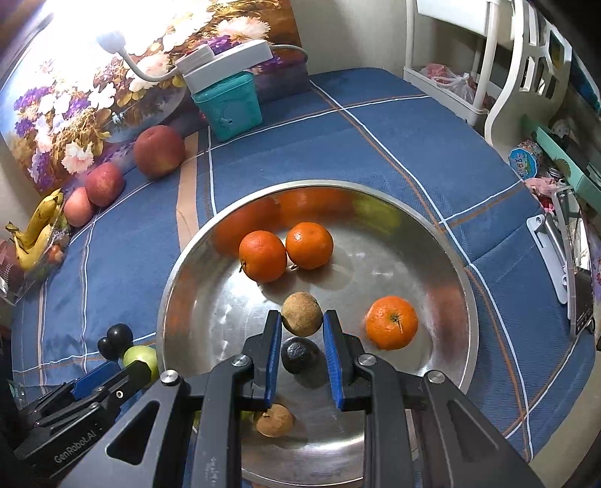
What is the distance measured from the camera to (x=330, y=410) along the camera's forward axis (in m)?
0.138

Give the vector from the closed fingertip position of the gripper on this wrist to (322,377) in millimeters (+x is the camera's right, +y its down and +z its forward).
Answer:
(16, 50, 22)

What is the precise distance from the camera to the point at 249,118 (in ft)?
0.891

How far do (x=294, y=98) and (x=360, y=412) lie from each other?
41.9cm

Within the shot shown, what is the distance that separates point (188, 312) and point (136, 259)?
11.5 cm

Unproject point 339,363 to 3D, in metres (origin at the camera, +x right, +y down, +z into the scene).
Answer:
(0.015, 0.040, 0.079)

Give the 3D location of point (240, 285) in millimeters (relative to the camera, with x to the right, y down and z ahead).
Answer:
(-50, 23, 190)

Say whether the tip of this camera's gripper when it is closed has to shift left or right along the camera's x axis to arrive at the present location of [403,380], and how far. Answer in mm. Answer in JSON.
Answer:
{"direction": "right", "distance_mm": 38}

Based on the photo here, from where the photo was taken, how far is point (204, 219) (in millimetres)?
218

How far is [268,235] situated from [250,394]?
0.120 meters

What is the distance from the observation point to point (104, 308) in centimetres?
20.1

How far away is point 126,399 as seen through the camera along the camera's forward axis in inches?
3.69

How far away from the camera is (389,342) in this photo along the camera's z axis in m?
0.131

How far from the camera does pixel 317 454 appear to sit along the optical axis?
11.9cm

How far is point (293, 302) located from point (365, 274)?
8.0 cm

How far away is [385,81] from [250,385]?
494 mm

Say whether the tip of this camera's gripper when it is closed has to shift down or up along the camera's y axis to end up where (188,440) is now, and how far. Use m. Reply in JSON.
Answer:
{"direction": "down", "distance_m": 0.025}

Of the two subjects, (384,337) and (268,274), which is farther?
(268,274)

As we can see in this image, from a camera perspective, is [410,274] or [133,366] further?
[410,274]

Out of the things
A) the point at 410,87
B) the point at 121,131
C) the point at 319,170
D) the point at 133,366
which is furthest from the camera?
the point at 410,87

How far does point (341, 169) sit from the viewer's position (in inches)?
8.88

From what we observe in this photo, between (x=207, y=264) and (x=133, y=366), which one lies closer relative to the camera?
(x=133, y=366)

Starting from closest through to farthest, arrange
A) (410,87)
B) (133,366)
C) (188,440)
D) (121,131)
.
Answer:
(188,440)
(133,366)
(121,131)
(410,87)

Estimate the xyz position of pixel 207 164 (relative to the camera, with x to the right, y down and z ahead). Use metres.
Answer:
(-0.117, -0.120, 0.261)

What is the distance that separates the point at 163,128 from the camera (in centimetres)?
23.8

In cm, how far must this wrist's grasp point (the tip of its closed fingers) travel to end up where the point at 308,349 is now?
2.9
